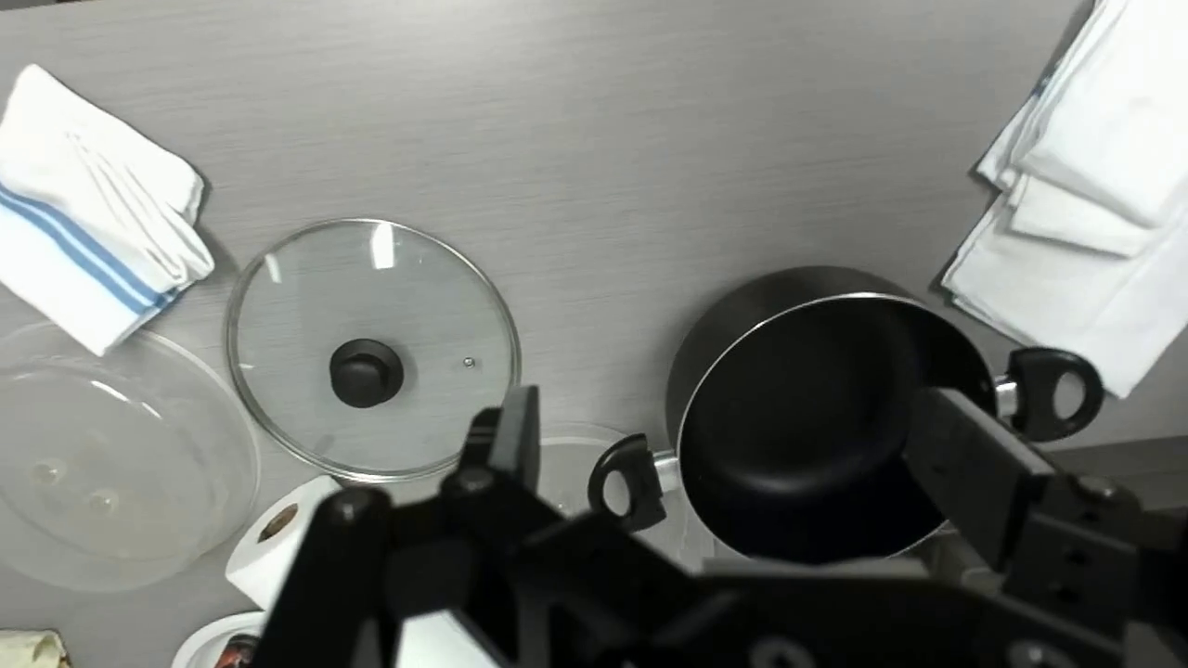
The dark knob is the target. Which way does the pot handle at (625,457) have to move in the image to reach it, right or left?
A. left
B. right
A.
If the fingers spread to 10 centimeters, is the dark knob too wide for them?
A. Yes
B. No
B.
